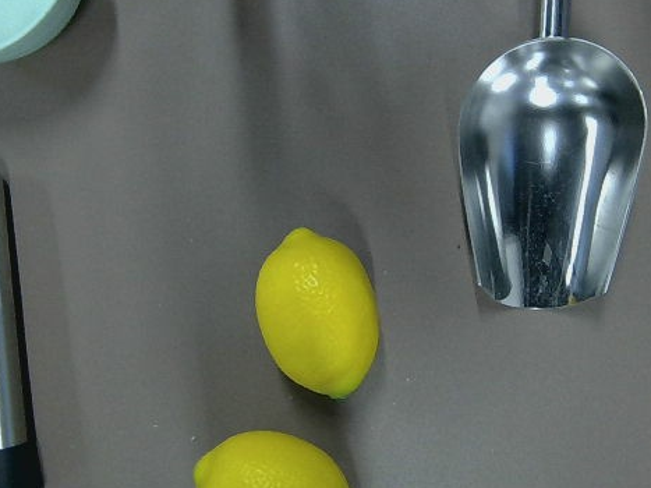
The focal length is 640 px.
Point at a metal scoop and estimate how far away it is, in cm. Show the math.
Location: (552, 165)
Endpoints: (464, 100), (643, 100)
Span in the image = 643 - 464 = 179 px
True span ≈ 9.1 cm
Distance from the camera = focal length * true span / span in the image = 640 * 9.1 / 179 = 32.5 cm
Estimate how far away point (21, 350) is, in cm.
40.5
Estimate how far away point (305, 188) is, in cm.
39.3
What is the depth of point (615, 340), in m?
0.366
